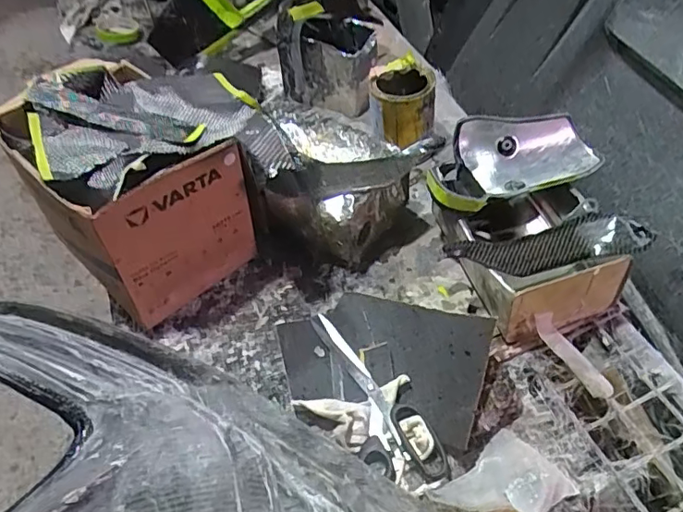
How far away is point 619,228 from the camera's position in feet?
2.014

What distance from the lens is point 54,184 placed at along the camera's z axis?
629 millimetres

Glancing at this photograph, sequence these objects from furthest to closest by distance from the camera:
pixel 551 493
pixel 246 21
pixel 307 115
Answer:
1. pixel 246 21
2. pixel 307 115
3. pixel 551 493

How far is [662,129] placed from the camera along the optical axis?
1.247m

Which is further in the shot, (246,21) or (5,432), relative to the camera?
(5,432)

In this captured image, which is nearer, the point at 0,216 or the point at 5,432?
the point at 5,432

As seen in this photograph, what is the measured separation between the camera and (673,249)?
1.224 m

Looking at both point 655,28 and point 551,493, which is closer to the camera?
point 551,493

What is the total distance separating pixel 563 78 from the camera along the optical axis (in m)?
1.453

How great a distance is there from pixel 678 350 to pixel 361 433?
980 millimetres

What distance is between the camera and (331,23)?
3.236ft

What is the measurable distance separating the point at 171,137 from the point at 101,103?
0.539 feet

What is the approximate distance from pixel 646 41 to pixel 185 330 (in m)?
1.202

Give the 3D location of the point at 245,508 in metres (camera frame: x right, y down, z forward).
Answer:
(-0.072, 0.191, 0.410)

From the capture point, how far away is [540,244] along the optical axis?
2.106 feet

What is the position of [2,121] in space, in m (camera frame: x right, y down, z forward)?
(-0.439, -0.175, 0.724)

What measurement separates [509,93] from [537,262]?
114.8cm

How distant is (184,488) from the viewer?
43.6cm

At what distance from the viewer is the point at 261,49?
1202mm

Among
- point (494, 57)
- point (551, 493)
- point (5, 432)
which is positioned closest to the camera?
point (551, 493)

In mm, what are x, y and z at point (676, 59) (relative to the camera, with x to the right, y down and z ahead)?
(741, -435, 1153)

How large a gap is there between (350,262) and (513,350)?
24.7 centimetres

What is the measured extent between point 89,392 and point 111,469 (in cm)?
10.8
